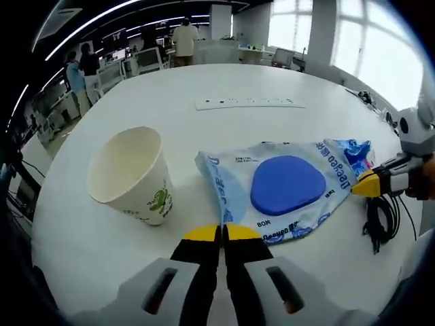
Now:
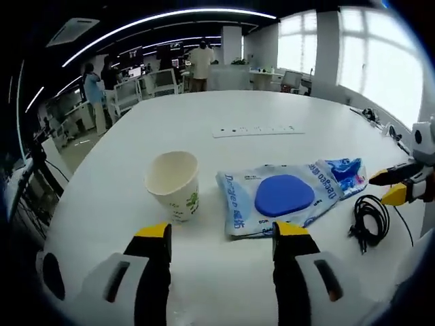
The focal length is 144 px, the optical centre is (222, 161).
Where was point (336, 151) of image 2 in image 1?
[339, 131]
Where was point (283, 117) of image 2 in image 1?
[277, 89]
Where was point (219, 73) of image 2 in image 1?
[206, 50]
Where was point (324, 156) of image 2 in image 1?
[329, 135]
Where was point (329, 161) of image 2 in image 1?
[337, 141]
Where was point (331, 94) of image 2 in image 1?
[325, 73]
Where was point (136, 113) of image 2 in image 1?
[114, 93]
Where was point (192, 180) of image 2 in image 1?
[150, 172]
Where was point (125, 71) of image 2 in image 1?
[109, 55]
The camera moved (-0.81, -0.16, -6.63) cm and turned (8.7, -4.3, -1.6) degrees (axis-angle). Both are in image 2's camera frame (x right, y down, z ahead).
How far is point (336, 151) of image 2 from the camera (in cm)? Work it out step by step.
In image 1: (339, 131)
Lens distortion: too large to triangulate
Depth ≈ 32.5 cm
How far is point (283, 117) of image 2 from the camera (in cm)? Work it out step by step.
In image 1: (277, 89)
Lens distortion: too large to triangulate
Depth ≈ 49.7 cm
